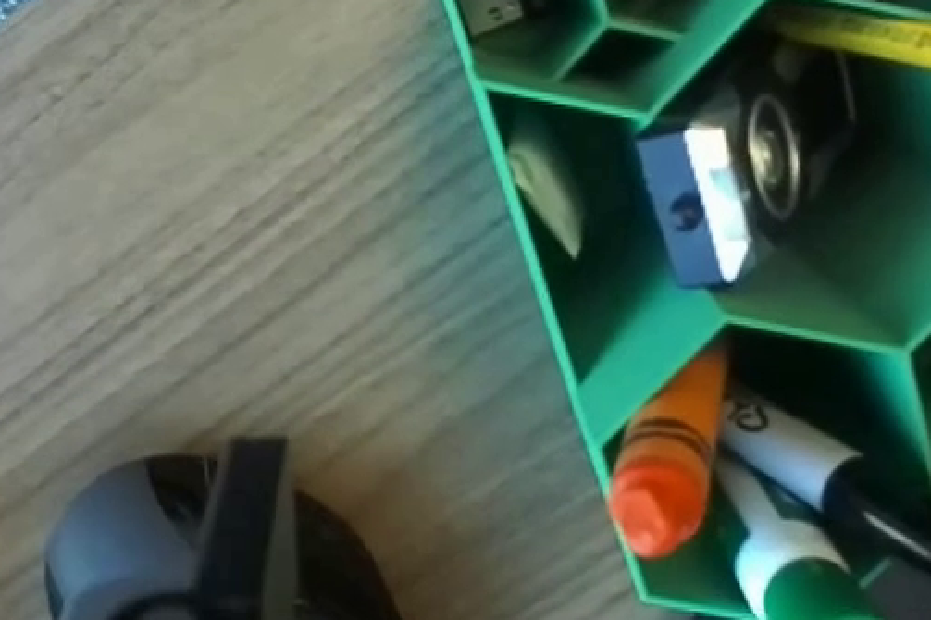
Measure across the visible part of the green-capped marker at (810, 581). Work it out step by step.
Real size: about 1.6 cm
Edges: (760, 619), (842, 558)
Size in the image = sqrt((842 - 760)^2 + (619 - 558)^2) = 102 px
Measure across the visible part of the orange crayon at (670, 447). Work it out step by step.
Real size: about 1.4 cm
Edges: (622, 441), (714, 454)
Size in the image = sqrt((714 - 622)^2 + (454 - 441)^2) = 93 px
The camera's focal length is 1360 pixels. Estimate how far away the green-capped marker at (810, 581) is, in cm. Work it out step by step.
Depth = focal length * real size / size in the image = 1360 * 1.6 / 102 = 21.3 cm
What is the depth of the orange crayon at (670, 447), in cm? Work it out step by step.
Depth = focal length * real size / size in the image = 1360 * 1.4 / 93 = 20.5 cm
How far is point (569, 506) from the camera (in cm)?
31.4
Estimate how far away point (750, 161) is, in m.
0.219
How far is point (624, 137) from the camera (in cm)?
23.9
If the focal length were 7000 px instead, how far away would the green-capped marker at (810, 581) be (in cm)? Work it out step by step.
Depth = focal length * real size / size in the image = 7000 * 1.6 / 102 = 109.8 cm
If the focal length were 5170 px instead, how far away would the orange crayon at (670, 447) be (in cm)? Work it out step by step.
Depth = focal length * real size / size in the image = 5170 * 1.4 / 93 = 77.8 cm
